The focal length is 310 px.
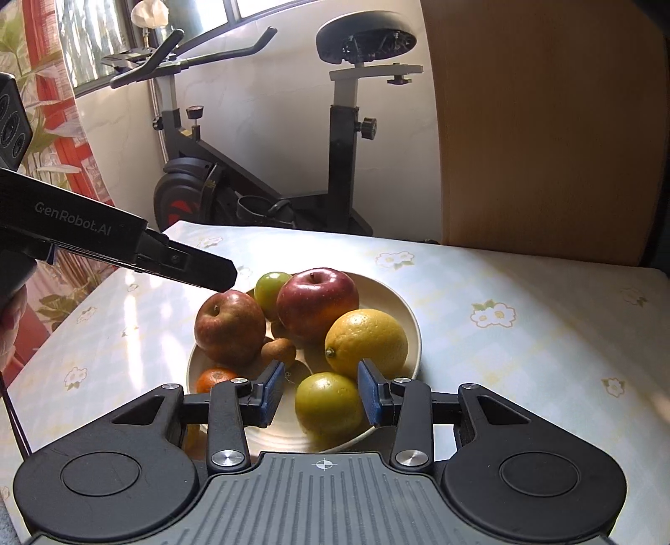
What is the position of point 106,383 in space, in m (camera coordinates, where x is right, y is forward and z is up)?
(-0.251, 0.292, -0.105)

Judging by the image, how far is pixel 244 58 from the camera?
89.0cm

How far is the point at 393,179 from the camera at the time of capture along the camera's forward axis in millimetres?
974

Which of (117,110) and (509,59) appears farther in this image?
(117,110)

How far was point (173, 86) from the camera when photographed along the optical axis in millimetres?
764

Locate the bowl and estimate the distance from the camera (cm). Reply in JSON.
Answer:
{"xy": [408, 312], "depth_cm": 25.6}

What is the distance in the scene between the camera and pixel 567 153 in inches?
10.75

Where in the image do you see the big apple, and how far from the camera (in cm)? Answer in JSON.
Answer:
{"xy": [317, 304], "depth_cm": 24.5}

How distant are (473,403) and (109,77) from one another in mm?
1631

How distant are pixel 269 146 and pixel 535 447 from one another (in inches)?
48.59

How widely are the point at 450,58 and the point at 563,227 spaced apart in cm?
27.0

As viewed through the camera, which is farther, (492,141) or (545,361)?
(492,141)

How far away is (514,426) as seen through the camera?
0.201 feet

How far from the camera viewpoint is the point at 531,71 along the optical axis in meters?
0.228

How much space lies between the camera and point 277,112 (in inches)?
39.46

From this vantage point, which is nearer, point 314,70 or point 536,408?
point 536,408

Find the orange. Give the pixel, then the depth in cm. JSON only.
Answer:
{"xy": [367, 343], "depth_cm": 20.2}

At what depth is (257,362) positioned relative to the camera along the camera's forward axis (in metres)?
0.269

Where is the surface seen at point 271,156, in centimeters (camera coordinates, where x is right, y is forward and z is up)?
(-19.5, 112.6, 53.3)

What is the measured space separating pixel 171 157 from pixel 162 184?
0.378 feet
